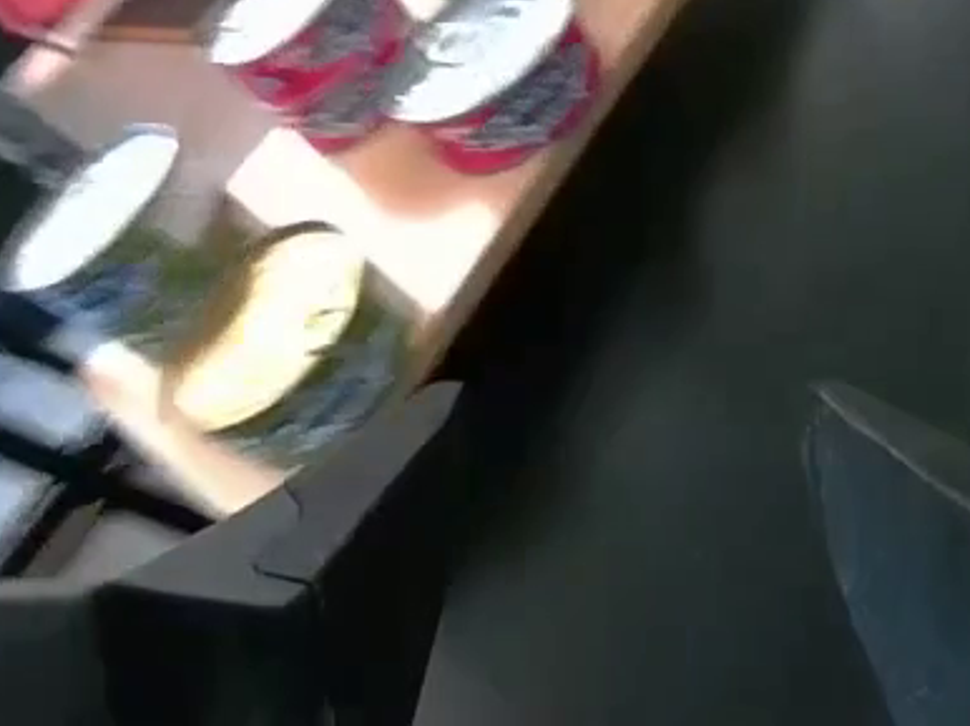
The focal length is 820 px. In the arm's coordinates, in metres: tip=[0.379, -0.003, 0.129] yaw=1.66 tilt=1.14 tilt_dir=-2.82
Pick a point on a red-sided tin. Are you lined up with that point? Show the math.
Red-sided tin: pixel (496, 74)
Going straight down, the gripper lands at: (868, 688)
Offset right in the image ≈ -0.069 m
Offset up in the image ≈ 0.201 m
Image right, in the arm's axes = (cos(yaw), sin(yaw)) = (cos(1.66), sin(1.66)) = (-0.089, 0.996)
Image up, in the arm's axes = (-sin(yaw), cos(yaw)) = (-0.996, -0.089)
Move = offset right × image right + offset up × image up = -0.069 × (-0.089, 0.996) + 0.201 × (-0.996, -0.089) = (-0.194, -0.087) m
New position = tip + move = (0.379, -0.003) + (-0.194, -0.087) = (0.185, -0.090) m
Distance to move = √((-0.194)² + (-0.087)²) = 0.213 m
Lined up (within 0.02 m)? 0.213 ≥ 0.02, so no
